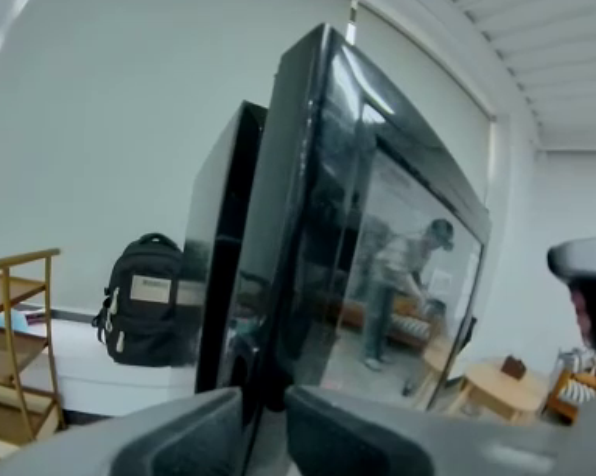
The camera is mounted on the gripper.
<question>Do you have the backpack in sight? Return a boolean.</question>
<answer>True</answer>
